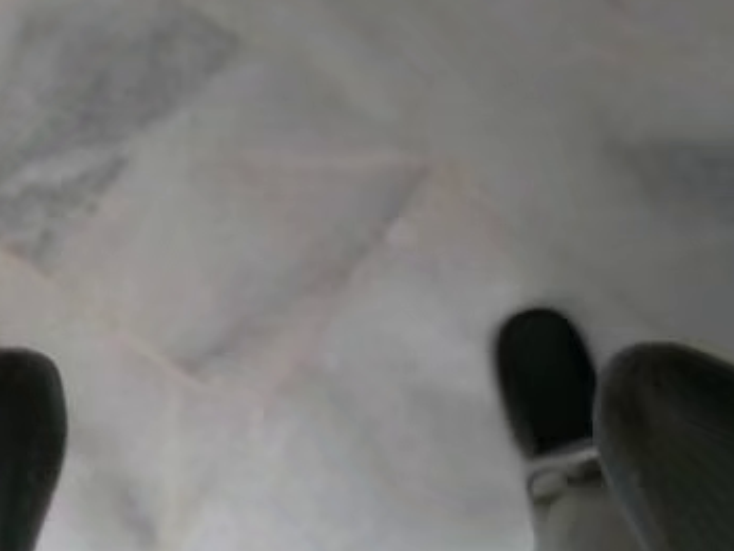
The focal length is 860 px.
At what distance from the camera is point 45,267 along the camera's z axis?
668mm

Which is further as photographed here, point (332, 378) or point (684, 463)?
point (332, 378)

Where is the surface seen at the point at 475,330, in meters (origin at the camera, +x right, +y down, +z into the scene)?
(0.081, 0.043, 0.666)

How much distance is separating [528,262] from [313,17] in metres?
0.26

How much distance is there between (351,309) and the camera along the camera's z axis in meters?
0.67

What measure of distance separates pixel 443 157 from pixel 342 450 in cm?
23.9

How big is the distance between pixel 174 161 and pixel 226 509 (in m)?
0.28

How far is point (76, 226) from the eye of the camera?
0.67m

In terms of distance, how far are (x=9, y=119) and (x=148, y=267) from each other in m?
0.17

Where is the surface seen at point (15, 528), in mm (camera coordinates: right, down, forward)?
(-36, 26, 83)

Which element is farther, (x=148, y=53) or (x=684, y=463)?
(x=148, y=53)

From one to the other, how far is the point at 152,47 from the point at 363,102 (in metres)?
0.18

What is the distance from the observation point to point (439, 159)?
676 millimetres

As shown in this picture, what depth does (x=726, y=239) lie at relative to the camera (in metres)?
0.68

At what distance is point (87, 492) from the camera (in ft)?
2.15

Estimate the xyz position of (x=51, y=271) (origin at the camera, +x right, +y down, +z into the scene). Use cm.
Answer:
(-25.4, -0.4, 66.8)

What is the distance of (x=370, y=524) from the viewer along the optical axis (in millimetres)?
653

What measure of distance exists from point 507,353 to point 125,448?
0.30m

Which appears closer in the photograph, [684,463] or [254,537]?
[684,463]

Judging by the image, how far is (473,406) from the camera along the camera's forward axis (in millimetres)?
661

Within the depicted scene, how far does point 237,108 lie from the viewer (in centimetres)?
67.9
